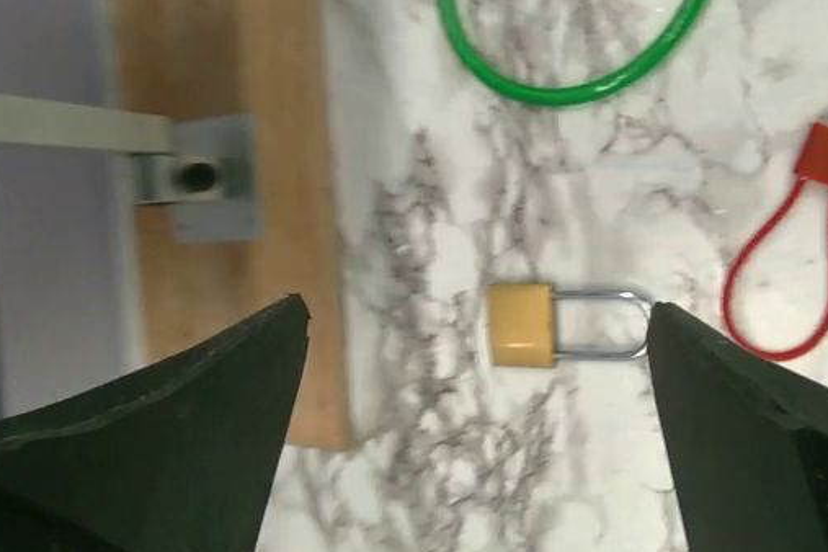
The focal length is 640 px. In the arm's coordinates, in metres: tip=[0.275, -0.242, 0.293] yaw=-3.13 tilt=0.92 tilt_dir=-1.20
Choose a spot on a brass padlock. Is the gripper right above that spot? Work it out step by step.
Brass padlock: pixel (523, 342)
Where the gripper would land: (677, 254)
Error right in the picture ≈ -0.098 m
Error up in the picture ≈ -0.060 m
Picture right, in the arm's axes = (cos(yaw), sin(yaw)) = (cos(-3.13), sin(-3.13)) = (-1.000, -0.012)
Picture up, in the arm's axes = (-sin(yaw), cos(yaw)) = (0.012, -1.000)
Move = error right * picture right + error up * picture up = -0.098 * (-1.000, -0.012) + (-0.060) * (0.012, -1.000) = (0.097, 0.061) m
Goal = tip + move = (0.275, -0.242) + (0.097, 0.061) = (0.372, -0.181) m
Length of the move = sqrt(0.097^2 + 0.061^2) = 0.115 m
Lined up (within 0.02 m)? 0.115 >= 0.02, so no
